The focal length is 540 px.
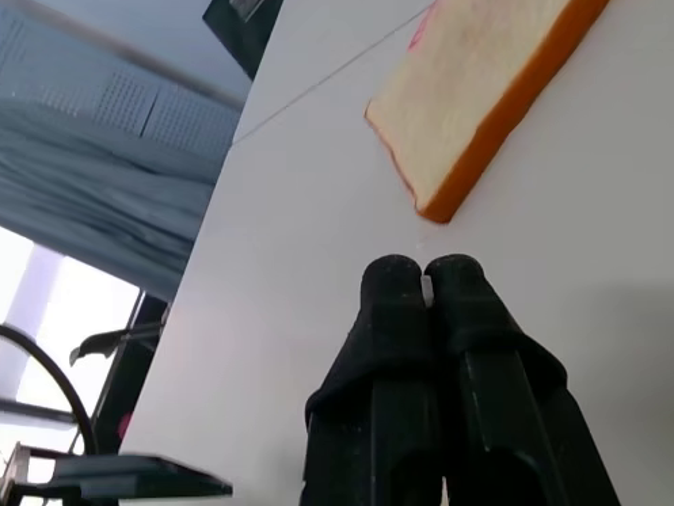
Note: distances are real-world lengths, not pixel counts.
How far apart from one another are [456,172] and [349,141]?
136 millimetres

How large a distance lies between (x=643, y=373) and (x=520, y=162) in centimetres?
8.8

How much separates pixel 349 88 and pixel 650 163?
0.25m

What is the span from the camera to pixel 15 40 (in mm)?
1310

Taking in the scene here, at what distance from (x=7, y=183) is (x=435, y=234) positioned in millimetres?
1341

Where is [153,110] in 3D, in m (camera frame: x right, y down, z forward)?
(-0.493, -0.386, 1.455)

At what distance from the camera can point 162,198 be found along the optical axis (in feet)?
4.58

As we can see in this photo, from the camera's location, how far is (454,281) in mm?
87

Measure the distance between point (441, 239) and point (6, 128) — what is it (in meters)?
1.38

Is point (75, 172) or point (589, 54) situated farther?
point (75, 172)

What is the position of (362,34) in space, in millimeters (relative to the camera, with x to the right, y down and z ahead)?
(19, -155, 373)

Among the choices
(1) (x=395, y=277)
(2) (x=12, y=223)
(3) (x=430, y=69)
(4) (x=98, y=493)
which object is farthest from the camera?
(2) (x=12, y=223)

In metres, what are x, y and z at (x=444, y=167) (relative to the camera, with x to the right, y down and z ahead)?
(0.042, -0.033, 0.206)

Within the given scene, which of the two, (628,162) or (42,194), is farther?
(42,194)

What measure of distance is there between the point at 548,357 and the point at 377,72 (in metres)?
0.29

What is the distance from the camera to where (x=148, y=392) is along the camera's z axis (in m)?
0.56

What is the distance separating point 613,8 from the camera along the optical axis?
169 mm

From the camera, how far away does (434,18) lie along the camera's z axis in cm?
25.6

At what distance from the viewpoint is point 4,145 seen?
1274 mm

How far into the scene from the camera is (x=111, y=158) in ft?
4.54

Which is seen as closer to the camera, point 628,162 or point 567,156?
point 628,162

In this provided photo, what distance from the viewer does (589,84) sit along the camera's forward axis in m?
0.17

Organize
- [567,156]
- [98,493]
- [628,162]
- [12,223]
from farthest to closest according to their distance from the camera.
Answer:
[12,223] > [98,493] > [567,156] > [628,162]
